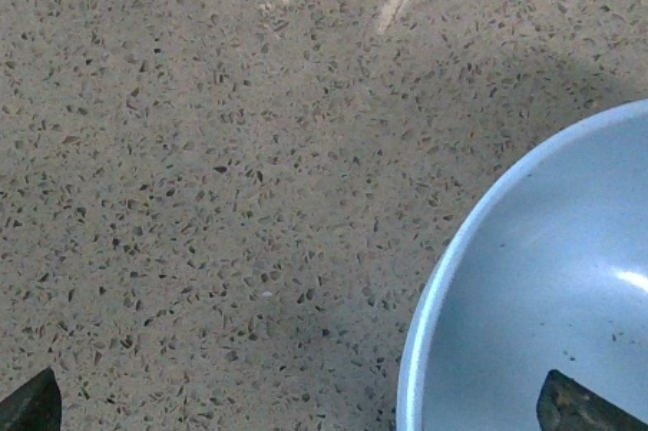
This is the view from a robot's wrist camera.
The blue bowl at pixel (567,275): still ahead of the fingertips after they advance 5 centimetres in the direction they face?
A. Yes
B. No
A. Yes
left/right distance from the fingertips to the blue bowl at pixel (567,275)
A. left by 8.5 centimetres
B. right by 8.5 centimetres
B. right by 8.5 centimetres
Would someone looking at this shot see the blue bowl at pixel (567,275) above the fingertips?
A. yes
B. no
A. yes
